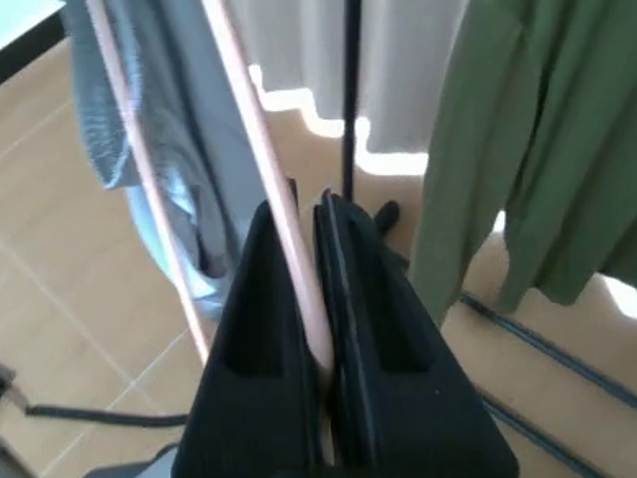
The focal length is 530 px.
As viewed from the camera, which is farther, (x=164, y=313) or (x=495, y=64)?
(x=164, y=313)

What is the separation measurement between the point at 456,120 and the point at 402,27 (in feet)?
1.477

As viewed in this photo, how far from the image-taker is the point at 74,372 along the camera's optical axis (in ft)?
3.682

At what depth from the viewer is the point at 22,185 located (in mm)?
1355

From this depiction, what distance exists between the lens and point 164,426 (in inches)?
41.46

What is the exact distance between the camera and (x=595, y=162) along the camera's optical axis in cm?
48.5

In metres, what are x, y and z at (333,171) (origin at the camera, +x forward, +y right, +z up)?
(1.171, 0.029, 0.148)

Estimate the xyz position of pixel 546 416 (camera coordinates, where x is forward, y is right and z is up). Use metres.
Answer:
(0.984, 0.397, -0.312)

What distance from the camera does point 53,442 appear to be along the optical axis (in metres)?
1.055

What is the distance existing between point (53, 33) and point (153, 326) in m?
1.048

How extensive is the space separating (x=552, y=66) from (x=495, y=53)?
5.1cm

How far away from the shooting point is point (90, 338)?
1156 millimetres

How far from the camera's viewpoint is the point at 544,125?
42.9 centimetres

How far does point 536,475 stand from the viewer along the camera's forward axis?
37.32 inches

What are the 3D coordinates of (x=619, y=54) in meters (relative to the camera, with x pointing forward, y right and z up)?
(0.372, 0.199, 0.123)

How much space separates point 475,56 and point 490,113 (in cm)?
5.6

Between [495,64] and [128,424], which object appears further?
[128,424]

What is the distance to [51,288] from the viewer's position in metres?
1.218

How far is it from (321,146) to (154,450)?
2.364ft

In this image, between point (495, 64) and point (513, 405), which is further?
point (513, 405)

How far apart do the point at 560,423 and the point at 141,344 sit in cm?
82.8
